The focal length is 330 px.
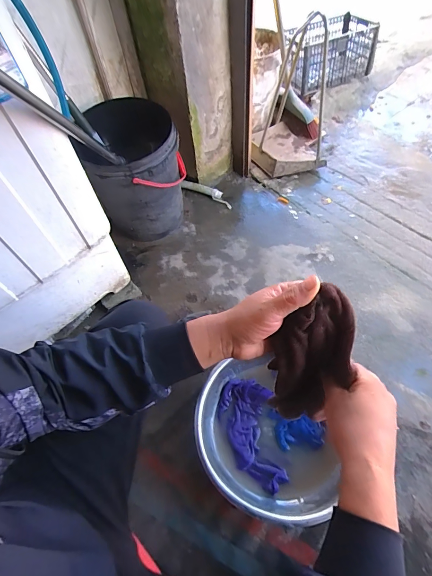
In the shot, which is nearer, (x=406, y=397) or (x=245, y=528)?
(x=245, y=528)

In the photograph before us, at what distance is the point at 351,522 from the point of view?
0.313 metres

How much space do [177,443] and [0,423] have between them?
68.7cm

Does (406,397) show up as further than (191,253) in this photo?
No

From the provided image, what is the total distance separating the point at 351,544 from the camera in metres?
0.307

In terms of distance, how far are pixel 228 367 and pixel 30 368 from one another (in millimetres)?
625

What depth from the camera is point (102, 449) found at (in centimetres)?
46.7

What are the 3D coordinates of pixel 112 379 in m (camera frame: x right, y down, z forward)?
(-0.121, 0.107, 0.382)

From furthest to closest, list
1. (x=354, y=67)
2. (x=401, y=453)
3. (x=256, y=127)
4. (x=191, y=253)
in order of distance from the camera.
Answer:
(x=354, y=67) → (x=256, y=127) → (x=191, y=253) → (x=401, y=453)

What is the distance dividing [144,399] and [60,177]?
539 millimetres

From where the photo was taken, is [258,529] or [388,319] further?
[388,319]

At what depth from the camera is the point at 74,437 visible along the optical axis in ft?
1.467

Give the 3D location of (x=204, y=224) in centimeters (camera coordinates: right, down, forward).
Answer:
(-4.4, -24.9, 127.6)

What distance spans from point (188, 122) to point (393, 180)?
94.6cm

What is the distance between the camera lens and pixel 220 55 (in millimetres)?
993

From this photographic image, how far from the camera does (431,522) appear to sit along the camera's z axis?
777 mm

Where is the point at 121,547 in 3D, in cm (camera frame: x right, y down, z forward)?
(-13.3, 36.7, 45.9)

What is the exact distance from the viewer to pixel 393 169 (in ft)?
4.979

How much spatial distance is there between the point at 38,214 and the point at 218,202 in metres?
0.762

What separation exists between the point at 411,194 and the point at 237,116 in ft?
2.702

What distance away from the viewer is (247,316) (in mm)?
377

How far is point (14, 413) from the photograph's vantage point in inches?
12.74

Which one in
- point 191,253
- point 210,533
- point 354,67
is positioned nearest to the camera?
point 210,533
